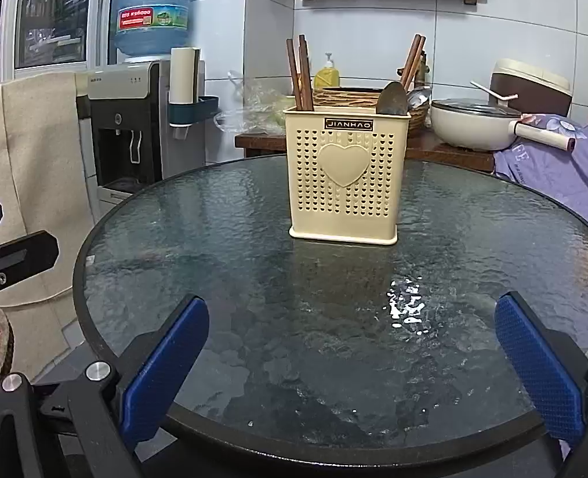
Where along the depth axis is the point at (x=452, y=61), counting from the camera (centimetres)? 115.0cm
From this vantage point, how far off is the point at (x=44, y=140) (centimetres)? 91.5cm
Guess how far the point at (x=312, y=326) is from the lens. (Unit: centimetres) 30.4cm
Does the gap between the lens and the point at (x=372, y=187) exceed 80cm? no
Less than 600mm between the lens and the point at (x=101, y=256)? yes
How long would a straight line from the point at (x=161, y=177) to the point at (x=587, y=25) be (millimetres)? 1691mm
